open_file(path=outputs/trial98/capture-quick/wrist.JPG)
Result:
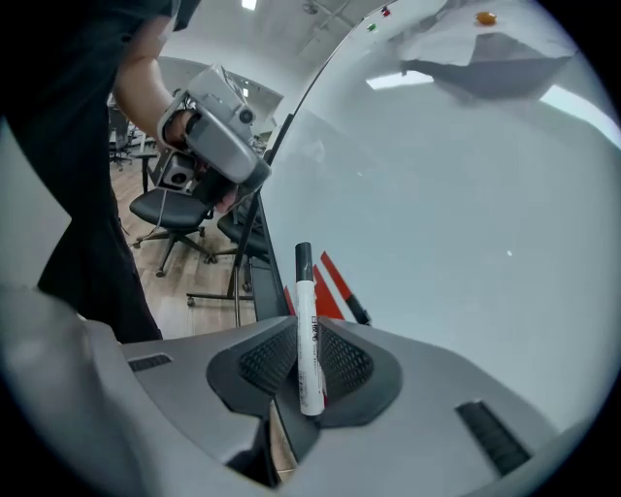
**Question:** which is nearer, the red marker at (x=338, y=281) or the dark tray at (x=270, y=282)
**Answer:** The red marker

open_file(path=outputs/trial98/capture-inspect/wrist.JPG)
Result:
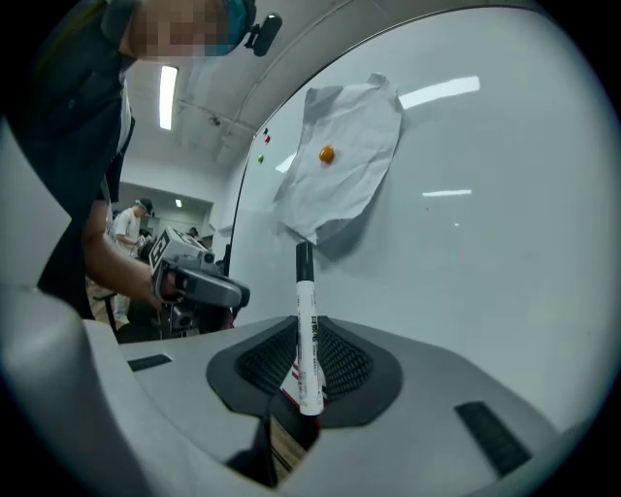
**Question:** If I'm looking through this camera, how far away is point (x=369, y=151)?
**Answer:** 0.163 meters

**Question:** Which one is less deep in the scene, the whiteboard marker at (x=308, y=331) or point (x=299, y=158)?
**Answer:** The whiteboard marker at (x=308, y=331)

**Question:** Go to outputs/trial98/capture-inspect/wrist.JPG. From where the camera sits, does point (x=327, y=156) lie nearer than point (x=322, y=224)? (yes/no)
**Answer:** No

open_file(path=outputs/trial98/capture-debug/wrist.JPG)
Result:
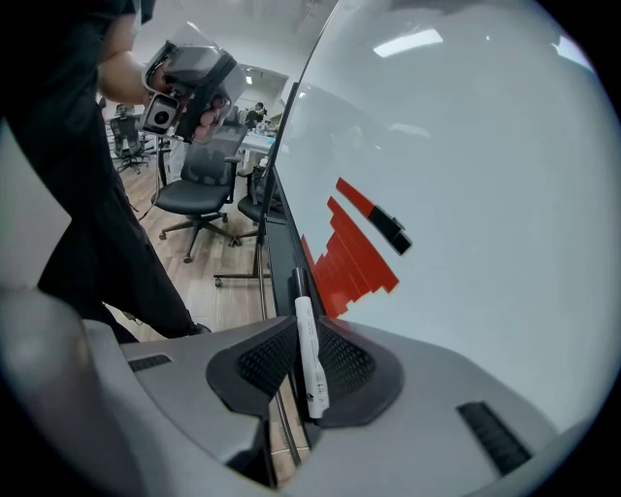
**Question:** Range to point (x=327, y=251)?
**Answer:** 0.144 meters

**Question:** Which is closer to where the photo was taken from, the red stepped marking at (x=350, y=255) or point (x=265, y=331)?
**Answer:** Point (x=265, y=331)

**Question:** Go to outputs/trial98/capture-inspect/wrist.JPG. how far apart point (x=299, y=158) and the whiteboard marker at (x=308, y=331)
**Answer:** 0.303 meters

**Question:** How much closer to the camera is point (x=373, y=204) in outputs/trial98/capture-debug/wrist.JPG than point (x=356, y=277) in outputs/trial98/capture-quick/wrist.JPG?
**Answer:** 0.023 meters

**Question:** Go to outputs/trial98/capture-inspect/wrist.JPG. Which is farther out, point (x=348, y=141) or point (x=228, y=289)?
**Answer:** Point (x=348, y=141)

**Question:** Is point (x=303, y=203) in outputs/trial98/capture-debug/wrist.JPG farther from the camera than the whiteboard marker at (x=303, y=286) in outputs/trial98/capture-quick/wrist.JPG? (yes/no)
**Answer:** Yes

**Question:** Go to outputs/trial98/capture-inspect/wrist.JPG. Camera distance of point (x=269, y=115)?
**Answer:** 1.594 meters

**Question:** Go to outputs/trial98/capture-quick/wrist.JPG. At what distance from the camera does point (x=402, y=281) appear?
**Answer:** 0.087 meters

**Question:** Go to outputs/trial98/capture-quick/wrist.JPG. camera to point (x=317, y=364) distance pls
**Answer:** 0.099 meters

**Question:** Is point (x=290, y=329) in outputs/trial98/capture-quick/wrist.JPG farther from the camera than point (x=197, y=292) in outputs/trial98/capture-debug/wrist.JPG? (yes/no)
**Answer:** No

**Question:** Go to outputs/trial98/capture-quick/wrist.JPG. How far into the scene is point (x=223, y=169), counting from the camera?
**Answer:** 0.090 meters

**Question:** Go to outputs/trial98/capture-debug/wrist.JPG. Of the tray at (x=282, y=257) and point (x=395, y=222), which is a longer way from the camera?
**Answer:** The tray at (x=282, y=257)

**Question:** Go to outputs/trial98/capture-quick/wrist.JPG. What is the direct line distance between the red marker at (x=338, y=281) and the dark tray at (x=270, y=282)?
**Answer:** 0.144 meters

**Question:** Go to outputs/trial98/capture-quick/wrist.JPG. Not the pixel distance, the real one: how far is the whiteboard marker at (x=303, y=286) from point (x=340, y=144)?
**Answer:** 0.183 meters

